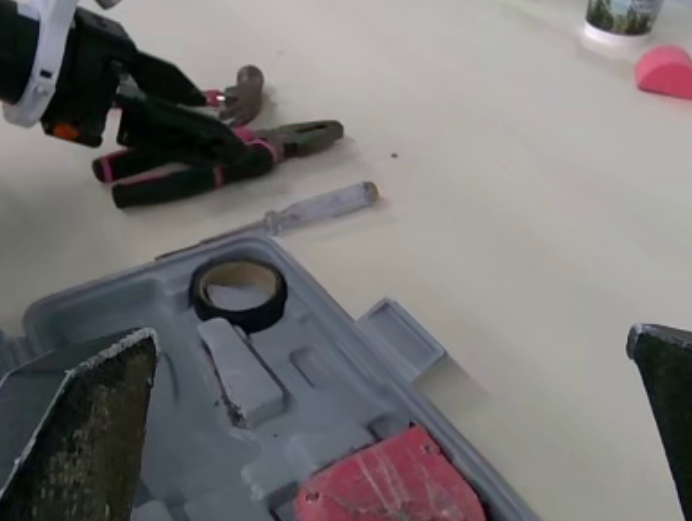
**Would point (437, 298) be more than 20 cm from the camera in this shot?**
yes

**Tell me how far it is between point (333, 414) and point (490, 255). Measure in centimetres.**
around 15.3 cm

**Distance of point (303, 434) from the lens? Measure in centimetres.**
around 27.2 cm

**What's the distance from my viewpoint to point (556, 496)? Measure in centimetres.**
around 26.7 cm

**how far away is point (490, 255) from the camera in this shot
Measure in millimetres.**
around 391 mm

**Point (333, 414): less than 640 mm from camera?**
yes

